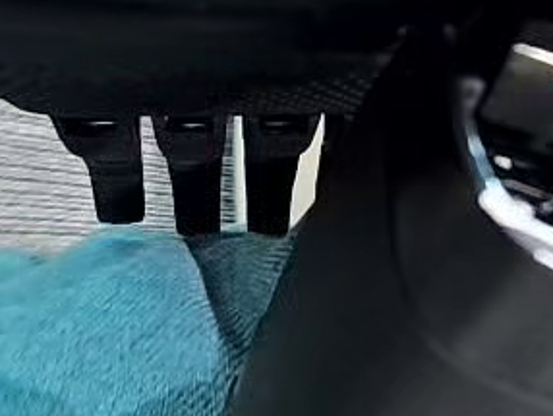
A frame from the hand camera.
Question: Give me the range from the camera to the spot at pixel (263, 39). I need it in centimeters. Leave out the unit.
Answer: 7.0

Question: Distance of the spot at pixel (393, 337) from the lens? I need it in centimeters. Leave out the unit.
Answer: 7.2

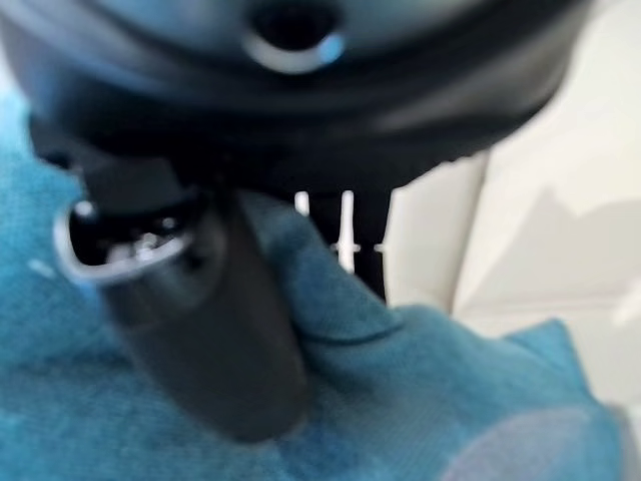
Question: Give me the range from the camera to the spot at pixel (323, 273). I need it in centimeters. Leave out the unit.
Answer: 8.3

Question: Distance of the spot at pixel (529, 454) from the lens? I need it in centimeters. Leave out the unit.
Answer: 10.1

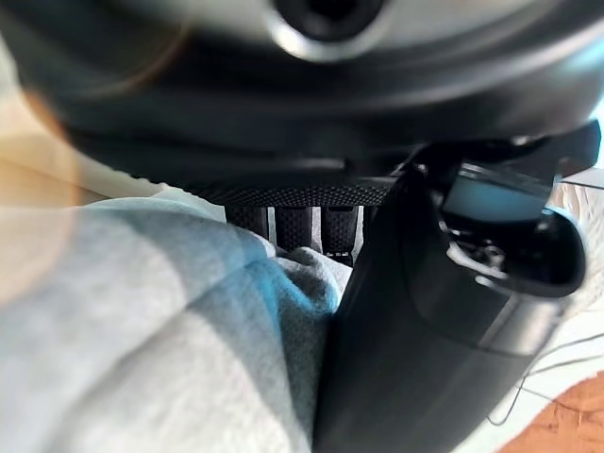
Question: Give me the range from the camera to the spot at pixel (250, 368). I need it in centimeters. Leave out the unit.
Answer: 6.9

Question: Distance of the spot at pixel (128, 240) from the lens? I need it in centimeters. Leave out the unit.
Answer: 6.7

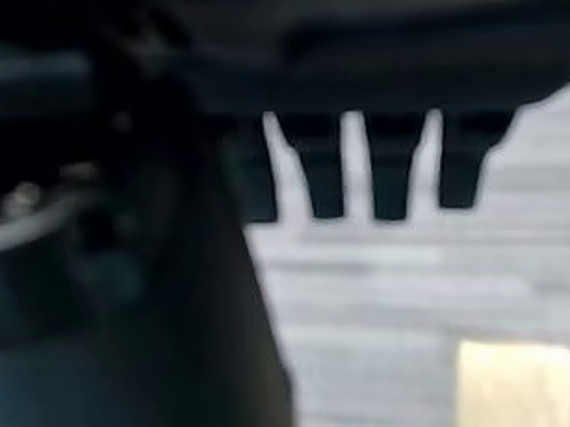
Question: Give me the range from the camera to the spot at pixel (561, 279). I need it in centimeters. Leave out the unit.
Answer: 57.6

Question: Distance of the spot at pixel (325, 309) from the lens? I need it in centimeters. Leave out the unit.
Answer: 69.9

